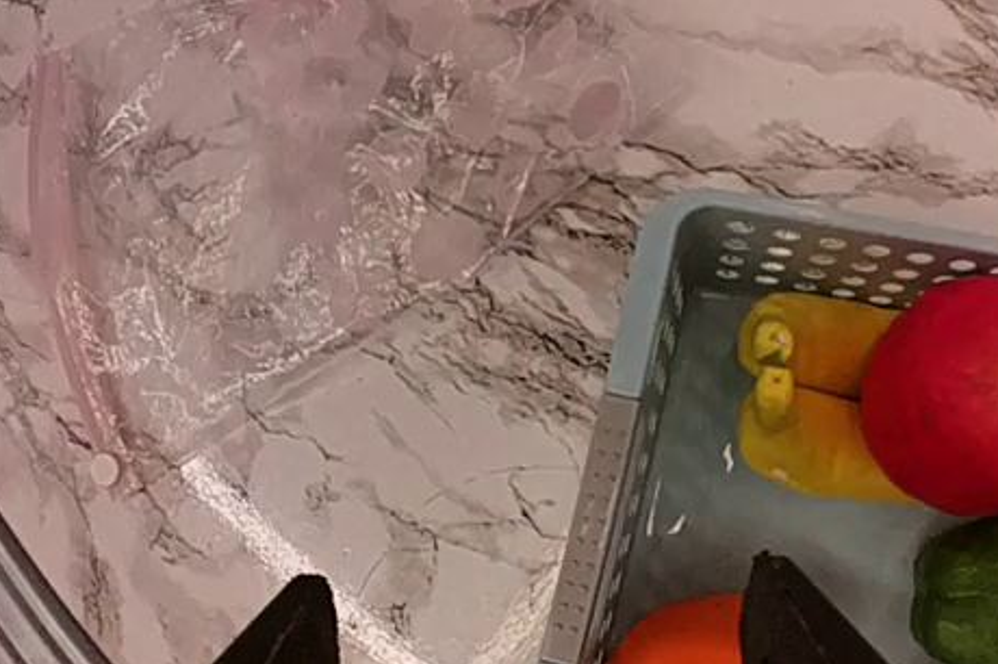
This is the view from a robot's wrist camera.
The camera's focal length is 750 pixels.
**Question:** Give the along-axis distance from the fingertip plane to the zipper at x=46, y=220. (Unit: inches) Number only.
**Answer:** 10.8

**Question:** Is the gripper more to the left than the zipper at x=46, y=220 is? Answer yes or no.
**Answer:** No.

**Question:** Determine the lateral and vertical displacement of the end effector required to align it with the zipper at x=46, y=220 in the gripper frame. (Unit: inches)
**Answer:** 10.7 to the left, 2.7 down

